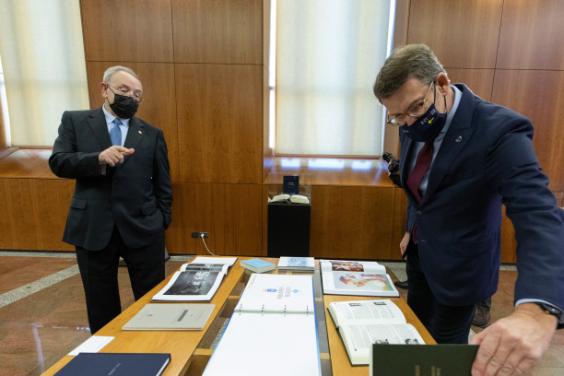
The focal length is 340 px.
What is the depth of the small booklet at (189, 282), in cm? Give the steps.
Endpoints: (152, 300), (227, 266)
Real size ≈ 34.3 cm
Size in pixels = √((227 - 152)² + (300 - 266)²) = 82 px
Depth = focal length · real size / size in pixels = 340 · 34.3 / 82 = 142.2 cm
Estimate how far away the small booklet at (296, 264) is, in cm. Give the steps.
Endpoints: (277, 264), (315, 264)
Real size ≈ 18.9 cm
Size in pixels = 315 - 277 = 38 px
Depth = focal length · real size / size in pixels = 340 · 18.9 / 38 = 169.1 cm
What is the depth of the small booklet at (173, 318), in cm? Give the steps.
Endpoints: (122, 329), (214, 305)
Real size ≈ 31.4 cm
Size in pixels = √((214 - 122)² + (329 - 305)²) = 95 px
Depth = focal length · real size / size in pixels = 340 · 31.4 / 95 = 112.4 cm
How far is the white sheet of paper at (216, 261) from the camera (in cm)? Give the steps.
Endpoints: (192, 260), (235, 262)
Real size ≈ 22.5 cm
Size in pixels = √((235 - 192)² + (262 - 260)²) = 43 px
Depth = focal length · real size / size in pixels = 340 · 22.5 / 43 = 177.9 cm
